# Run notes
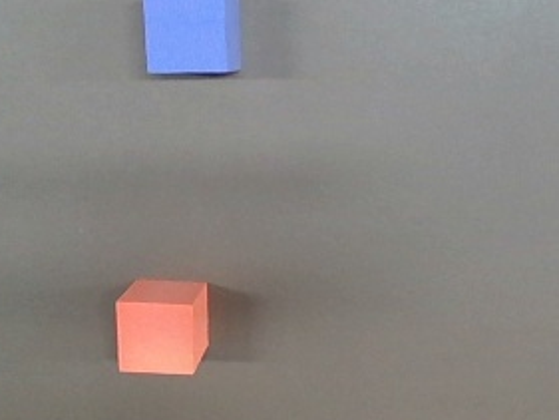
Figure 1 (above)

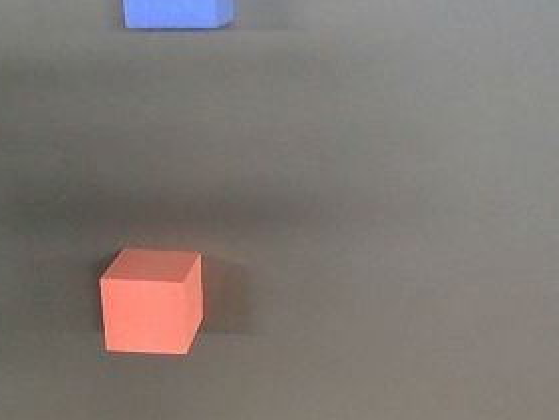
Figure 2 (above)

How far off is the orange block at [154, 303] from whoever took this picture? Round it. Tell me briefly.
58 cm, roughly.
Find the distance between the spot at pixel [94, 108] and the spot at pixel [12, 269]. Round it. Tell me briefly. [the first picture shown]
About 16 cm.
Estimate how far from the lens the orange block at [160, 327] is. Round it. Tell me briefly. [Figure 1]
63 cm or so.
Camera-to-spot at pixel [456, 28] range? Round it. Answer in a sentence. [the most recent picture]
I'd estimate 54 cm.
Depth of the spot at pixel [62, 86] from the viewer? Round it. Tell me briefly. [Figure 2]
Roughly 60 cm.
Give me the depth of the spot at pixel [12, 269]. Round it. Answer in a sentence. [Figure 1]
It's about 70 cm away.
